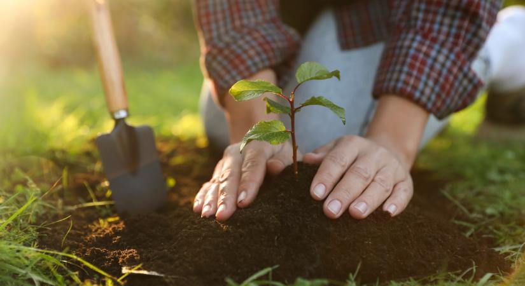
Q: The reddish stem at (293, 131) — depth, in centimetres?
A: 74.8 centimetres.
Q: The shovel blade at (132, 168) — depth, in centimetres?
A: 99.7 centimetres.
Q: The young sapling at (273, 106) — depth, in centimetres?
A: 73.5 centimetres.
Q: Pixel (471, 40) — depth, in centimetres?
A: 95.7 centimetres.
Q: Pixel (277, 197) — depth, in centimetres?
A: 75.8 centimetres.
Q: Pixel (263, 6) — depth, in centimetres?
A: 108.7 centimetres.
